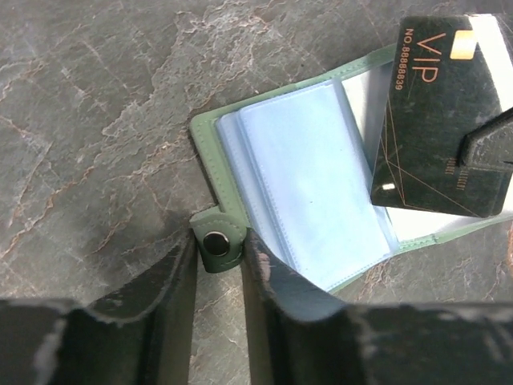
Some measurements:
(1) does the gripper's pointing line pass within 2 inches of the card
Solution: No.
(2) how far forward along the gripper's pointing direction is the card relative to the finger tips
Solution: 2.1 inches.
